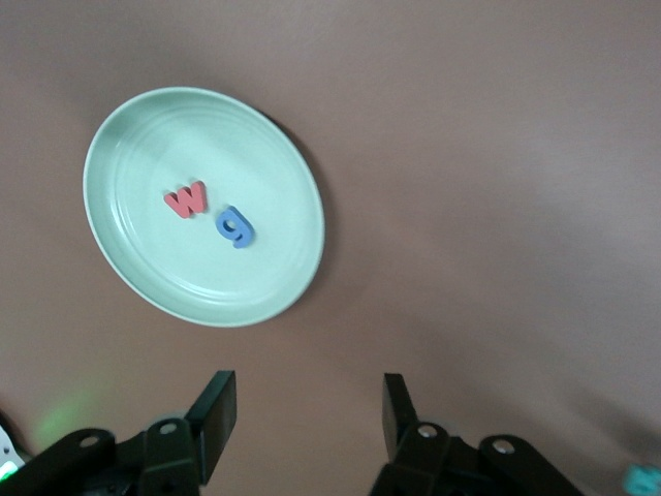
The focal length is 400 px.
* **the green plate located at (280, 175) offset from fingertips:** 32 millimeters left, 109 millimeters up and 159 millimeters forward
